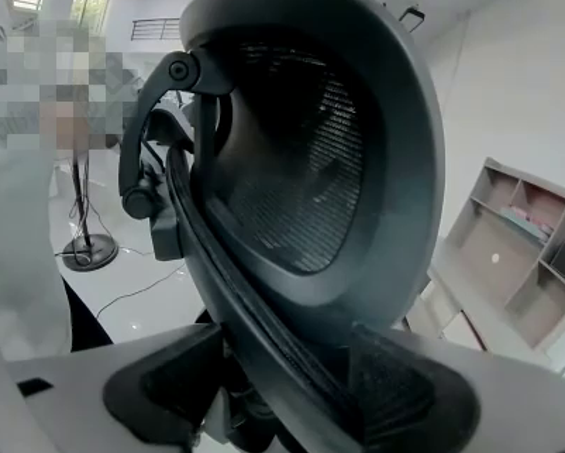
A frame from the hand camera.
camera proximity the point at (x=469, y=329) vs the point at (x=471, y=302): point at (x=469, y=329)
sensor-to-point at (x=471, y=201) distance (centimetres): 106
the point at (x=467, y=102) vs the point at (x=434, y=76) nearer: point at (x=467, y=102)
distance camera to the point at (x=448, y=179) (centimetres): 141
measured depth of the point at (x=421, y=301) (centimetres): 136
